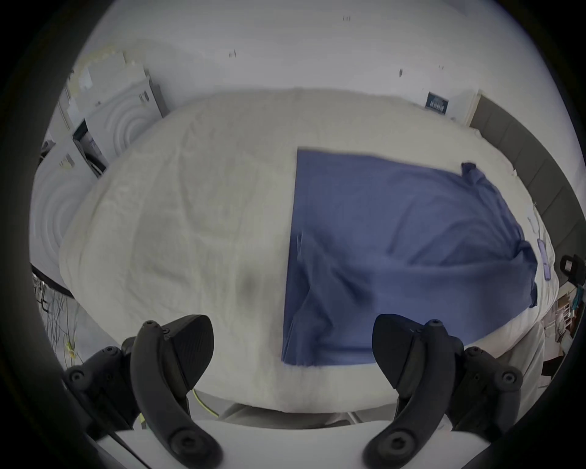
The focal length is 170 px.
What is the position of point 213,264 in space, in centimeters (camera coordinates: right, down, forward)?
(-10.6, 3.9, 21.0)

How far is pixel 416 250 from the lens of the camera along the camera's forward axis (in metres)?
0.208

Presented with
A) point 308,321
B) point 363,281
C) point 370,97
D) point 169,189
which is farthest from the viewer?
point 370,97

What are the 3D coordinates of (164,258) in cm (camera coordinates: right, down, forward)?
(-19.7, 3.6, 21.6)

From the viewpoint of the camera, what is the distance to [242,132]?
38.7cm

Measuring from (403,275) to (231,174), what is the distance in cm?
32.6

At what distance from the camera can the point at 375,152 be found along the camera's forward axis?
323mm

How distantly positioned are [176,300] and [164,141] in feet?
1.904

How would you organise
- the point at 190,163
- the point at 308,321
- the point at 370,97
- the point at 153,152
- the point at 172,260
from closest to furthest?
1. the point at 308,321
2. the point at 172,260
3. the point at 190,163
4. the point at 153,152
5. the point at 370,97

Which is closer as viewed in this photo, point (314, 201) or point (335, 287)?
point (335, 287)

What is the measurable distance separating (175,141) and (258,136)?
308 millimetres

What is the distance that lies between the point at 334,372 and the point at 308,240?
0.537ft

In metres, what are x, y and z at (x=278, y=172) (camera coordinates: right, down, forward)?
(-0.027, -0.110, 0.293)

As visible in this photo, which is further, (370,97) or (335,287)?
(370,97)

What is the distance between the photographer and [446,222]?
9.07 inches

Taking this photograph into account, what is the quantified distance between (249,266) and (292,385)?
150mm

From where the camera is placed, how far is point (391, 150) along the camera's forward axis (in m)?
0.329

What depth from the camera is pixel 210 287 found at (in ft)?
0.642

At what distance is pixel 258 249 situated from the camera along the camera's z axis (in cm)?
22.0

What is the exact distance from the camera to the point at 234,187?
11.08 inches

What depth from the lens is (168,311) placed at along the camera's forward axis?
176 millimetres

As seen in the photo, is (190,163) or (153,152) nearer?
(190,163)

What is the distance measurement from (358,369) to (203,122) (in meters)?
0.751
